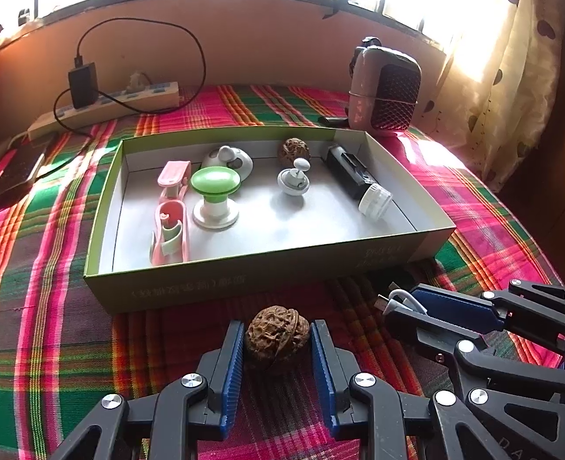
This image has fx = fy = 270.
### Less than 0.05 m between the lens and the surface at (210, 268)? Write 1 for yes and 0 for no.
0

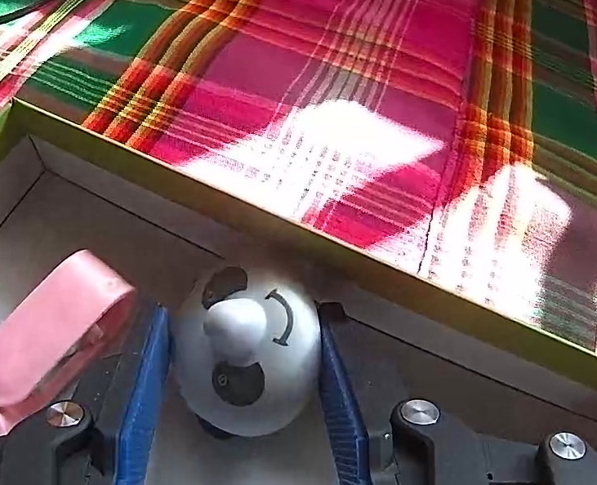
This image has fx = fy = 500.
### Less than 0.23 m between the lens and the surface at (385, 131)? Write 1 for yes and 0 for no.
1

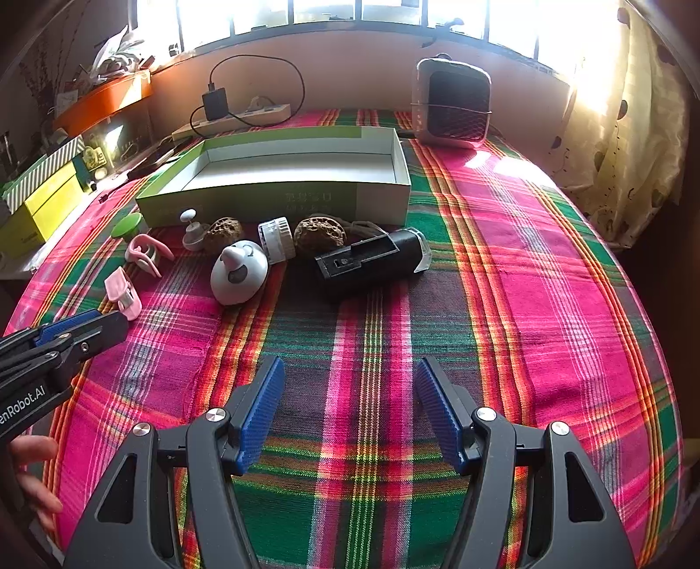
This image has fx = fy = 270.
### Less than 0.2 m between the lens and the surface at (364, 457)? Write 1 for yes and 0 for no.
1

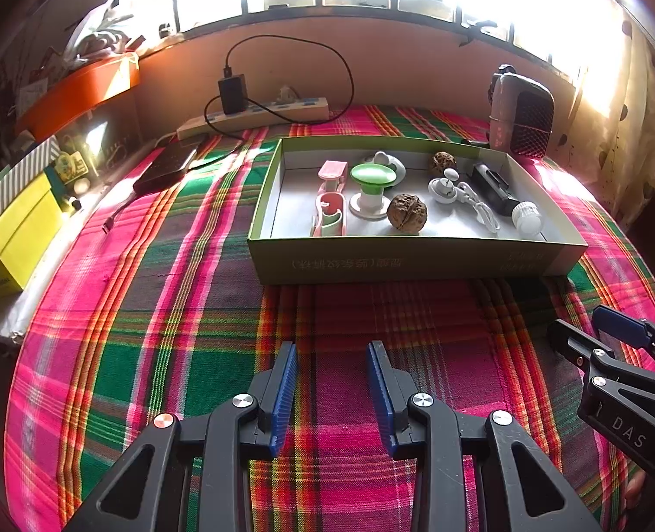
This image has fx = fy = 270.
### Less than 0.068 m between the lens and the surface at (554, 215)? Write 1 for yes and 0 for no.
0

